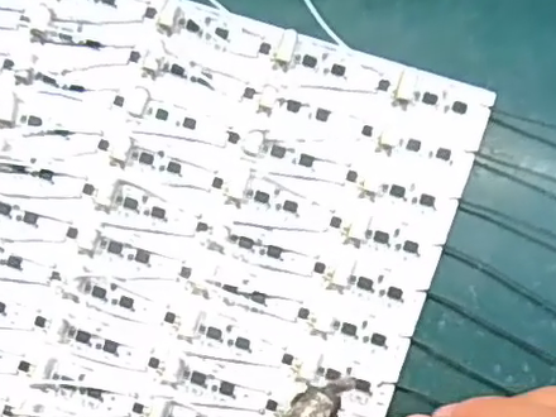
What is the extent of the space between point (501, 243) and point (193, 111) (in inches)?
4.86

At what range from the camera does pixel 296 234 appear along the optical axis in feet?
0.90

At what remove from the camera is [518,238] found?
0.28 metres

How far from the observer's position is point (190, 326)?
0.875 ft

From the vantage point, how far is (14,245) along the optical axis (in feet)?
0.88

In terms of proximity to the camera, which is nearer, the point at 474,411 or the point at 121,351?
the point at 474,411

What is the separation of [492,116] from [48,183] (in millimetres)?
168

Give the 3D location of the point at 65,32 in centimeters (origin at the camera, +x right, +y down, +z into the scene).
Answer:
(-8.3, -6.7, 28.0)

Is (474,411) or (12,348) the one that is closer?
(474,411)

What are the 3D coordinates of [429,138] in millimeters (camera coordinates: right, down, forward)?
(54, -24, 282)

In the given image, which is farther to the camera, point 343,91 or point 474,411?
point 343,91

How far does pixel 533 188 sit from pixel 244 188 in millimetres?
106

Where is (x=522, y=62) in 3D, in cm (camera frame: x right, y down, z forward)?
(8.8, -5.2, 29.3)

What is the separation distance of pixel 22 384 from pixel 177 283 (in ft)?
0.23

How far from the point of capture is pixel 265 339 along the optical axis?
0.879ft

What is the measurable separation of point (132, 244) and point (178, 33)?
8.2 centimetres

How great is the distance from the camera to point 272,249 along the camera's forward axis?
274mm

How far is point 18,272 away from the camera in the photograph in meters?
0.27

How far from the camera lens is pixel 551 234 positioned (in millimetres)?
283

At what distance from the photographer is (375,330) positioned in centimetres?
27.1

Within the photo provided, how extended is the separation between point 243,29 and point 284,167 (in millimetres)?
55
